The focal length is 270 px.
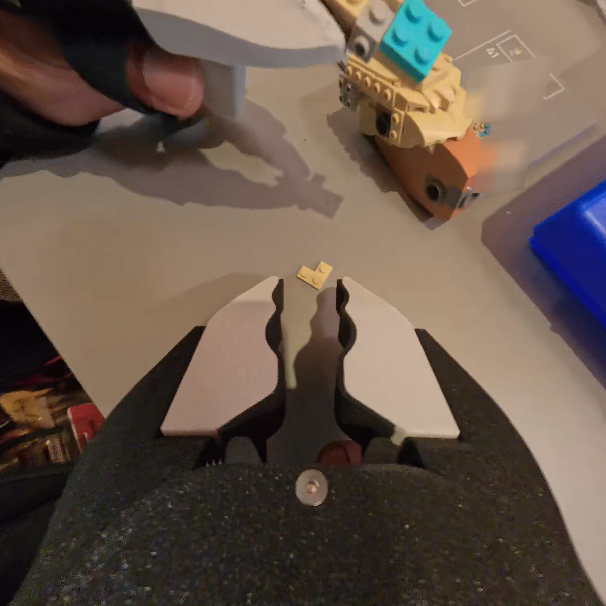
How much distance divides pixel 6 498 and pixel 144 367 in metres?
0.09

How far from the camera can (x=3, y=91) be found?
0.429 ft

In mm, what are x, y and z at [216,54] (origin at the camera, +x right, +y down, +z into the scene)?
(-25, -73, 80)

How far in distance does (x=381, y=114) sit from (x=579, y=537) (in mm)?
255

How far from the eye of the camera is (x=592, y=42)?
0.20 m

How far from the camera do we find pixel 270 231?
0.17 metres

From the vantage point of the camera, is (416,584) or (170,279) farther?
(170,279)

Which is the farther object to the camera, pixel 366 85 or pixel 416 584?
pixel 366 85

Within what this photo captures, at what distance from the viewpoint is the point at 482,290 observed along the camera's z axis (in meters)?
0.16

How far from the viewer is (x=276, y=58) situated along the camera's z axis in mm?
79

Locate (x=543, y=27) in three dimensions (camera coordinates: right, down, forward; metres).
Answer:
(0.183, -0.208, 0.197)

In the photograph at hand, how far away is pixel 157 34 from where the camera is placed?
7.7 cm

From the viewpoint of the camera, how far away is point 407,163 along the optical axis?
0.526ft

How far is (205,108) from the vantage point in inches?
7.44

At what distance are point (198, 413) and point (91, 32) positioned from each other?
11.7 centimetres

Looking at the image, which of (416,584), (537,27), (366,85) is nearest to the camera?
(416,584)

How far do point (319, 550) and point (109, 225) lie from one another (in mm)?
201

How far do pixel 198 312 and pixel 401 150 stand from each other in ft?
0.51

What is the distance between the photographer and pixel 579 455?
14.7 cm

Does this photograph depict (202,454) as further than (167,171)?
No

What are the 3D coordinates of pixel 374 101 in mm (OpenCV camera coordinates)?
(43, -120, 158)

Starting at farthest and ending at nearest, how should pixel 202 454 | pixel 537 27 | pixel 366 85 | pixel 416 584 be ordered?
pixel 537 27 > pixel 366 85 > pixel 202 454 > pixel 416 584

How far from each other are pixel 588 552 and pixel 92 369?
28.7 centimetres
